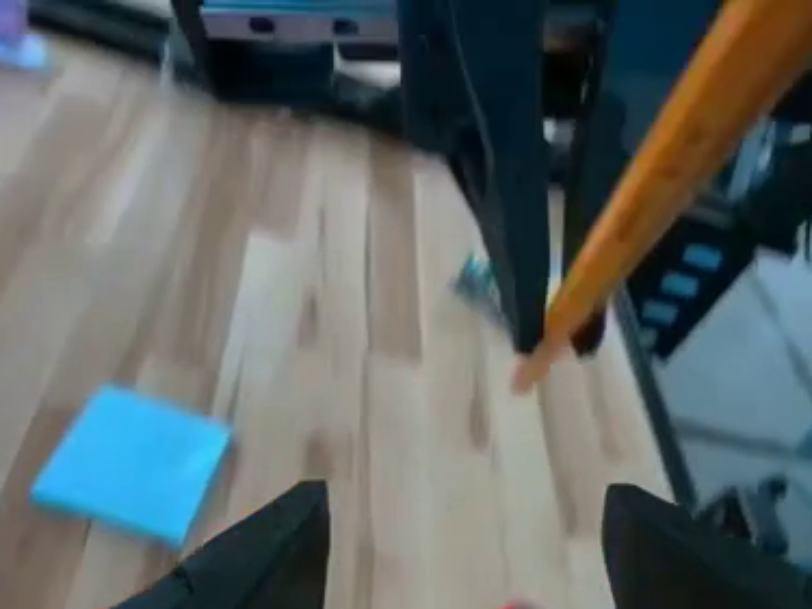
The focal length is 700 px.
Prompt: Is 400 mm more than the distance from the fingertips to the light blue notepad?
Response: yes

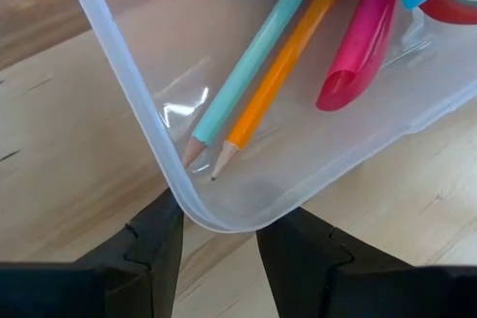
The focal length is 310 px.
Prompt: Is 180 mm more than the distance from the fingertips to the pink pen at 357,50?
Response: yes

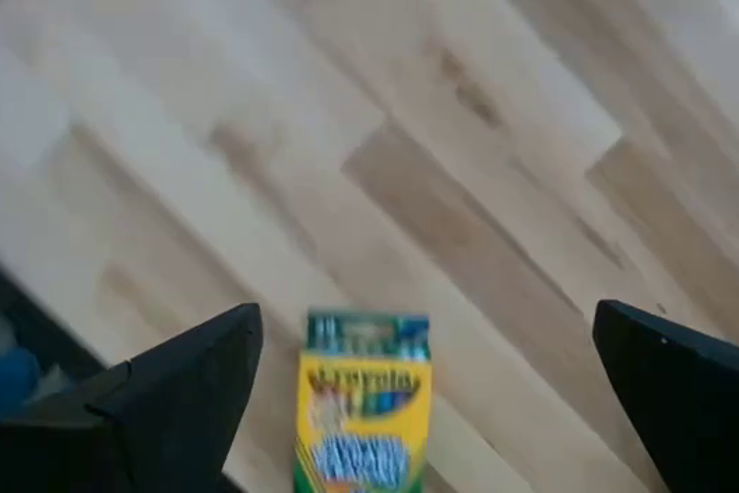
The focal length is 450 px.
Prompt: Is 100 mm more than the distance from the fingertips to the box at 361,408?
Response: no

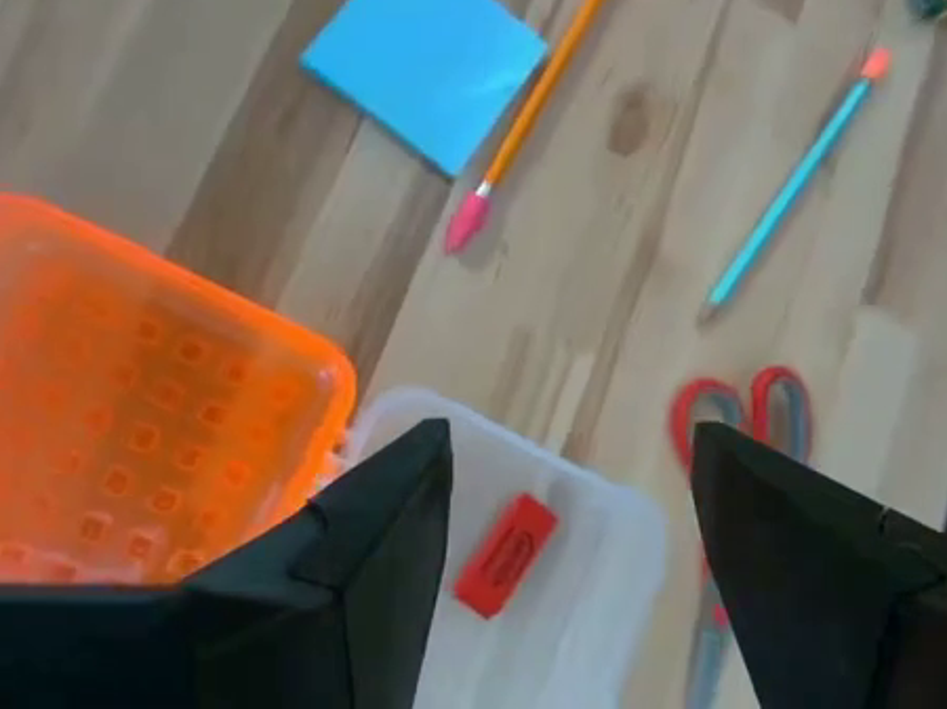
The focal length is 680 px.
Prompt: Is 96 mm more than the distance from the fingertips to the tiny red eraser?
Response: no

